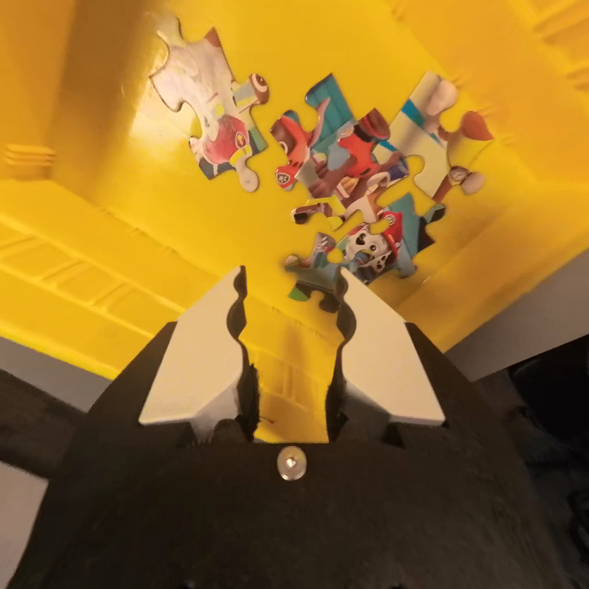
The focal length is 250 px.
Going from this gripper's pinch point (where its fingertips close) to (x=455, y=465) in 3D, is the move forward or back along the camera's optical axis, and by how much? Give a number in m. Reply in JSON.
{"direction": "back", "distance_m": 0.099}

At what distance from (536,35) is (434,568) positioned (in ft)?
0.534

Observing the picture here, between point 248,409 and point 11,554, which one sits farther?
point 11,554

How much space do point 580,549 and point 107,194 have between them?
88.94 inches

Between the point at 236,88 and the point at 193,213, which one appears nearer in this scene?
the point at 236,88

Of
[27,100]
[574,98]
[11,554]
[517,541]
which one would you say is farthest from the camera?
[11,554]

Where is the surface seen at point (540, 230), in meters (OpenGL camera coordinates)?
(0.142, 0.037, -0.143)

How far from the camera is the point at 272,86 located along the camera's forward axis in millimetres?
136

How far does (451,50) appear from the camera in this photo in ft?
0.392

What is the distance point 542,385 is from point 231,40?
54.5 cm

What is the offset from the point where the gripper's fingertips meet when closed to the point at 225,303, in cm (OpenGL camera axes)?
(-2.9, -1.9, 5.0)

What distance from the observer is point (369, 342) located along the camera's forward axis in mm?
84

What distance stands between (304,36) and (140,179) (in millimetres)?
124

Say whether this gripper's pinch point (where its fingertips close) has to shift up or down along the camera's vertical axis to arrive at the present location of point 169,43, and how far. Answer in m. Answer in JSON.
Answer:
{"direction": "up", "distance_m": 0.115}

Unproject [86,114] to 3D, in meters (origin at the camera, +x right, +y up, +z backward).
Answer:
(-0.121, 0.104, -0.143)

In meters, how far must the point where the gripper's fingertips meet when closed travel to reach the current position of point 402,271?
0.092

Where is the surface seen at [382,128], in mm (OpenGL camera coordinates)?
(52, 97, -144)

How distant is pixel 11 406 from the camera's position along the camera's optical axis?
1431mm

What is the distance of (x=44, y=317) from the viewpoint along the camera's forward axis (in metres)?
0.107

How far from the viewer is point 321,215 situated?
0.169 metres

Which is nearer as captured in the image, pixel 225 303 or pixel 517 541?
pixel 517 541

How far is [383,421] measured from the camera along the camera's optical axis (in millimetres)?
64

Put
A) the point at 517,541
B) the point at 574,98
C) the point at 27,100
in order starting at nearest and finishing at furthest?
the point at 517,541, the point at 574,98, the point at 27,100

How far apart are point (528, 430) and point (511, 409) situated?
0.719ft

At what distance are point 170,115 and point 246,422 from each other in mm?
177

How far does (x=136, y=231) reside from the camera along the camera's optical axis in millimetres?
175

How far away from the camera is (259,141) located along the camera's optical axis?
14.8 centimetres
